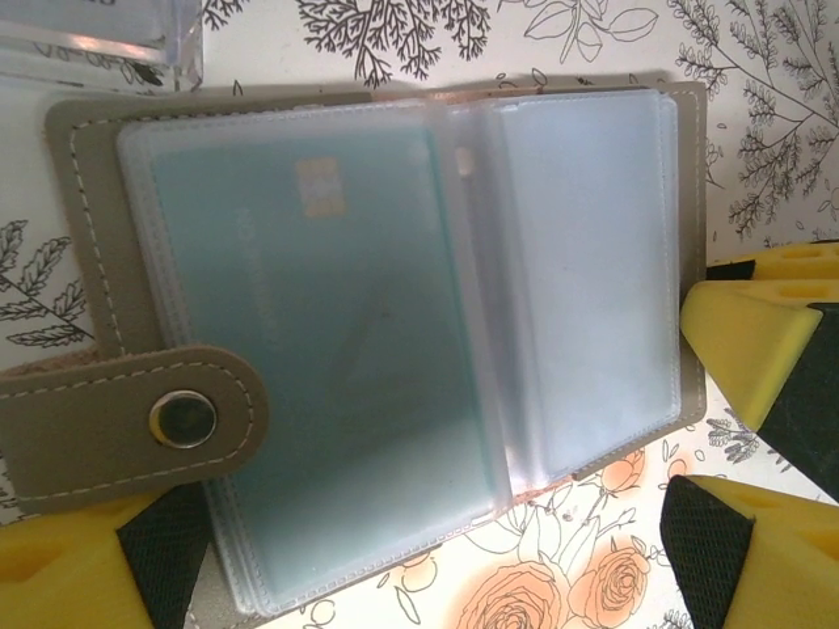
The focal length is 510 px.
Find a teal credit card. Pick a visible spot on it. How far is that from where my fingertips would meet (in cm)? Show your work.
Where the fingertips would meet: at (433, 502), depth ≈ 9.4 cm
Teal credit card: at (310, 243), depth ≈ 9.5 cm
Forward = object depth − fingertip depth = 9.5 − 9.4 = 0.1 cm
Right of the fingertips ≈ -2.3 cm
Down from the fingertips ≈ -4.8 cm
Straight-line distance = √(forward² + right² + down²) = √(0.1² + (-2.3)² + (-4.8)²) = 5.3 cm
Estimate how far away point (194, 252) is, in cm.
8.7
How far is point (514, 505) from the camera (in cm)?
13.3
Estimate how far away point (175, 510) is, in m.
0.084
